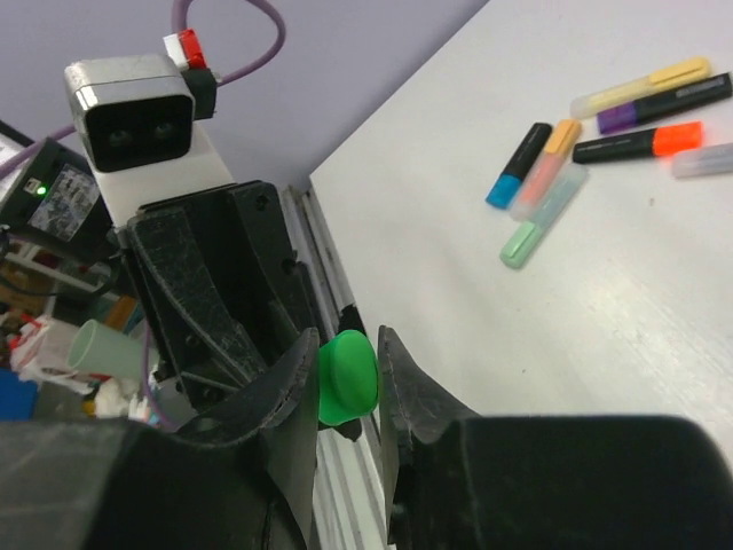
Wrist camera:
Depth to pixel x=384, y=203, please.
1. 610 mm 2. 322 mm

1.

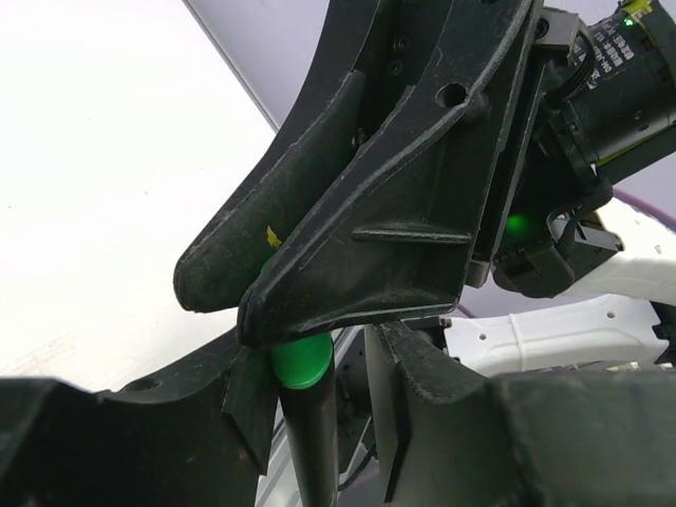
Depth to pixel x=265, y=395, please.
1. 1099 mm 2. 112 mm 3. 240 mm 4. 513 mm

2.

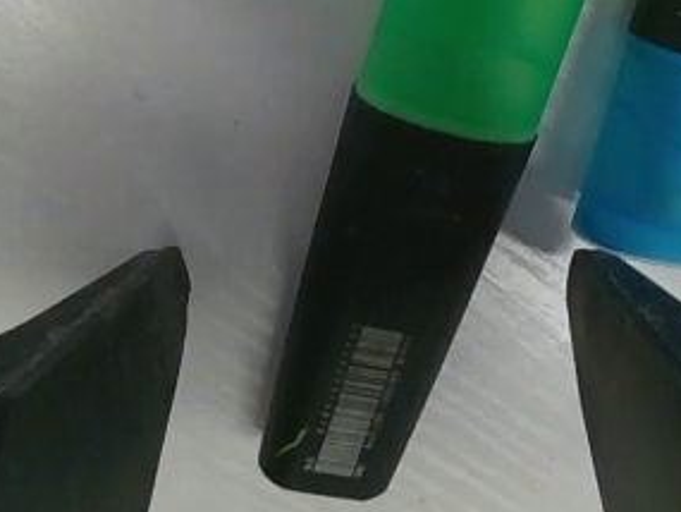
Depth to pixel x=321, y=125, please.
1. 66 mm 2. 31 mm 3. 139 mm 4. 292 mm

3.

